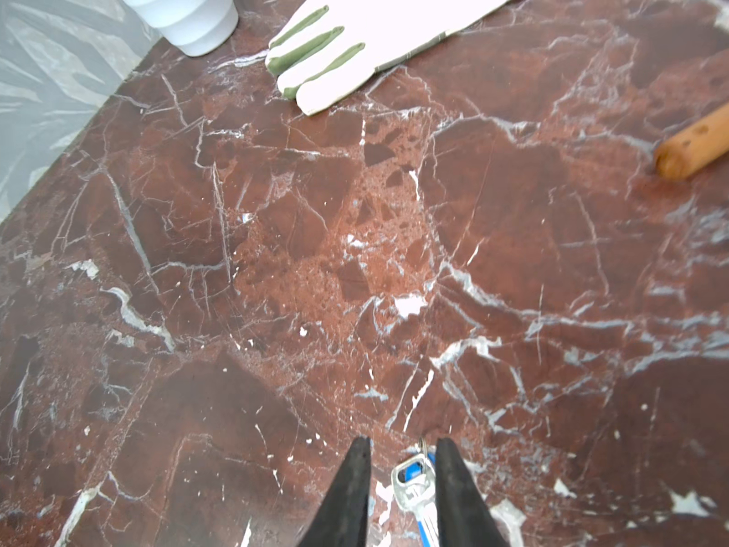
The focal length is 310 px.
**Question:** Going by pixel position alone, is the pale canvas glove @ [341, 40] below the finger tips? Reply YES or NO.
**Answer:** NO

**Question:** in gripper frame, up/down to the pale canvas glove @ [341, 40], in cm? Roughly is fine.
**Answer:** up 15 centimeters

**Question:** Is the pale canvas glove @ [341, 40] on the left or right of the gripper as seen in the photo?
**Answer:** left

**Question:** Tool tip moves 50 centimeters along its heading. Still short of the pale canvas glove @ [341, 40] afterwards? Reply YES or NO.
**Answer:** NO

